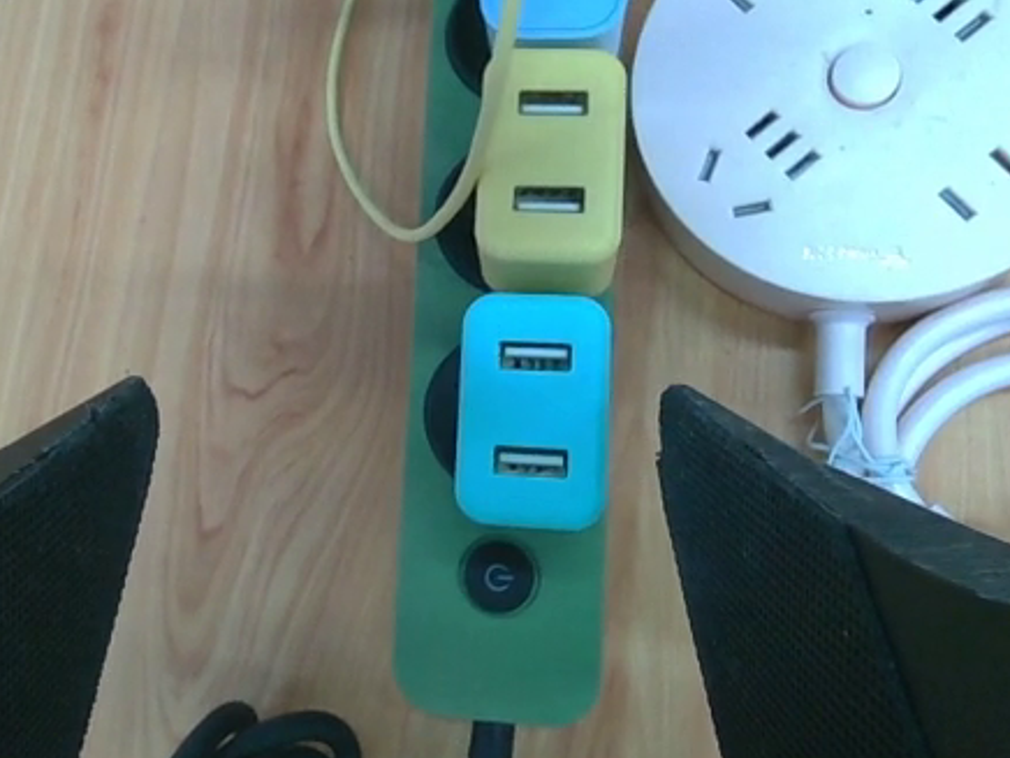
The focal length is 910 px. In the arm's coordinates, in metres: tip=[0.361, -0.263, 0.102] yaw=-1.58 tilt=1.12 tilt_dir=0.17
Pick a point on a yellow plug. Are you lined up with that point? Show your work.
Yellow plug: pixel (547, 221)
Where the gripper would land if it went straight down: (451, 434)
Gap right in the image ≈ 0.023 m
Gap up in the image ≈ 0.036 m
Image right, in the arm's axes = (cos(yaw), sin(yaw)) = (cos(-1.58), sin(-1.58)) = (-0.009, -1.000)
Image up, in the arm's axes = (-sin(yaw), cos(yaw)) = (1.000, -0.009)
Move = gap right · image right + gap up · image up = 0.023 · (-0.009, -1.000) + 0.036 · (1.000, -0.009) = (0.036, -0.023) m
New position = tip + move = (0.361, -0.263) + (0.036, -0.023) = (0.397, -0.286) m
Distance to move = √(0.036² + (-0.023)²) = 0.043 m
Lined up (within 0.02 m)? 0.043 ≥ 0.02, so no
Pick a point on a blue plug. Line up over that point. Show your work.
Blue plug: pixel (538, 351)
Where the gripper would land if it went straight down: (451, 434)
Gap right in the image ≈ 0.020 m
Gap up in the image ≈ 0.013 m
Image right, in the arm's axes = (cos(yaw), sin(yaw)) = (cos(-1.58), sin(-1.58)) = (-0.009, -1.000)
Image up, in the arm's axes = (-sin(yaw), cos(yaw)) = (1.000, -0.009)
Move = gap right · image right + gap up · image up = 0.020 · (-0.009, -1.000) + 0.013 · (1.000, -0.009) = (0.013, -0.020) m
New position = tip + move = (0.361, -0.263) + (0.013, -0.020) = (0.374, -0.283) m
Distance to move = √(0.013² + (-0.020)²) = 0.024 m
Already lined up (within 0.02 m)? 0.024 ≥ 0.02, so no
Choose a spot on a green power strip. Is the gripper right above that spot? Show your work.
Green power strip: pixel (471, 664)
Where the gripper would land if it went straight down: (451, 434)
Gap right in the image ≈ -0.001 m
Gap up in the image ≈ -0.044 m
Image right, in the arm's axes = (cos(yaw), sin(yaw)) = (cos(-1.58), sin(-1.58)) = (-0.009, -1.000)
Image up, in the arm's axes = (-sin(yaw), cos(yaw)) = (1.000, -0.009)
Move = gap right · image right + gap up · image up = -0.001 · (-0.009, -1.000) + (-0.044) · (1.000, -0.009) = (-0.044, 0.001) m
New position = tip + move = (0.361, -0.263) + (-0.044, 0.001) = (0.317, -0.262) m
Distance to move = √((-0.044)² + 0.001²) = 0.044 m
Lined up (within 0.02 m)? 0.044 ≥ 0.02, so no
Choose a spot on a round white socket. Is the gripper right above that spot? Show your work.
Round white socket: pixel (888, 66)
Where the gripper would land if it went straight down: (451, 434)
Gap right in the image ≈ 0.088 m
Gap up in the image ≈ 0.079 m
Image right, in the arm's axes = (cos(yaw), sin(yaw)) = (cos(-1.58), sin(-1.58)) = (-0.009, -1.000)
Image up, in the arm's axes = (-sin(yaw), cos(yaw)) = (1.000, -0.009)
Move = gap right · image right + gap up · image up = 0.088 · (-0.009, -1.000) + 0.079 · (1.000, -0.009) = (0.078, -0.089) m
New position = tip + move = (0.361, -0.263) + (0.078, -0.089) = (0.439, -0.352) m
Distance to move = √(0.078² + (-0.089)²) = 0.118 m
Lined up (within 0.02 m)? 0.118 ≥ 0.02, so no
